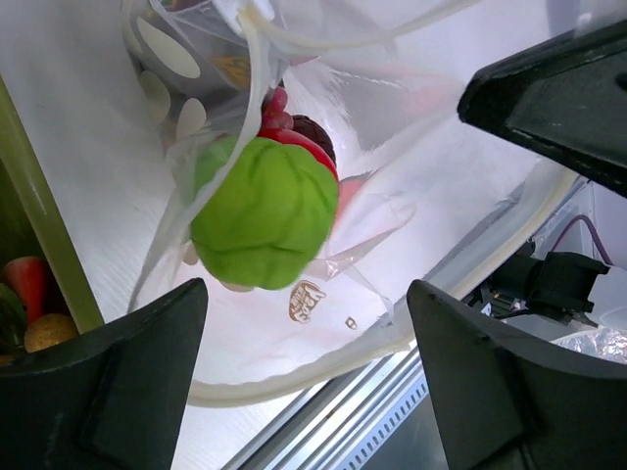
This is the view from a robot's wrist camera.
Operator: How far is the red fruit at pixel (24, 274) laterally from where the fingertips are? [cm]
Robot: left 15.2
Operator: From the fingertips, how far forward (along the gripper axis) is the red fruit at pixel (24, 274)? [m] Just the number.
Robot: 0.032
